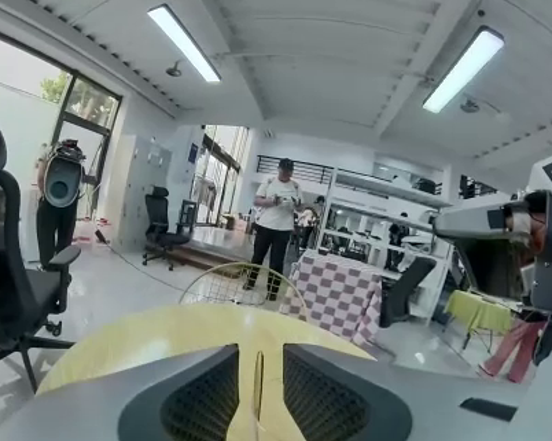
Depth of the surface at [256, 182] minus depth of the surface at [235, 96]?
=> 6.2 feet
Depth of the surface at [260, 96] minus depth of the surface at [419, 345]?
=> 4.0 feet
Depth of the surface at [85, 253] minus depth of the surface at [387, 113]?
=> -1.8 feet
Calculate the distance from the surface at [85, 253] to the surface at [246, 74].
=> 11.2 feet
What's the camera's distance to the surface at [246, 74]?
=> 8.5 feet
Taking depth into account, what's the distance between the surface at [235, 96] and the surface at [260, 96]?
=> 1.7 feet
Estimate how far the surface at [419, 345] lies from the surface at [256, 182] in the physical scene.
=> 15.6 feet
